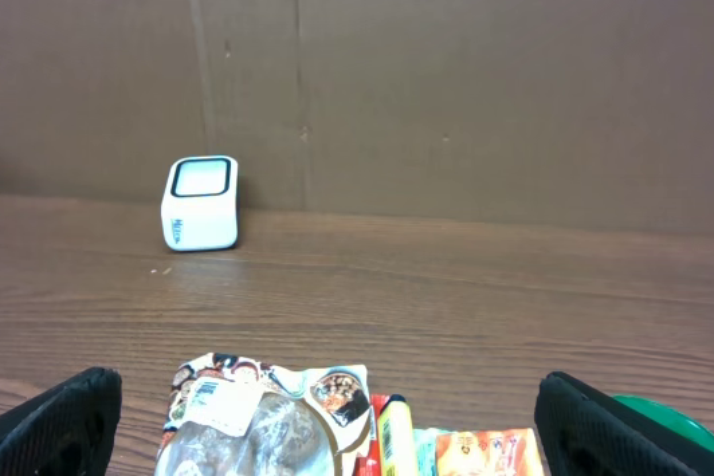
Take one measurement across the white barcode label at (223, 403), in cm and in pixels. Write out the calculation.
True size ≈ 3.2 cm
Edges: (215, 428), (230, 382)
Size in pixels = √((230 - 215)² + (428 - 382)²) = 48 px
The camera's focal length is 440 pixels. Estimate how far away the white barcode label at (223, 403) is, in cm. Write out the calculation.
Distance from the camera = focal length · true size / size in pixels = 440 · 3.2 / 48 = 29.3 cm
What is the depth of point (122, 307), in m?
0.439
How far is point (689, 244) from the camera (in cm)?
53.7
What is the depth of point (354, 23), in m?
0.533
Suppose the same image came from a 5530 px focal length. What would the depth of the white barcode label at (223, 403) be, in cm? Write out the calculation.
Distance from the camera = focal length · true size / size in pixels = 5530 · 3.2 / 48 = 368.7 cm
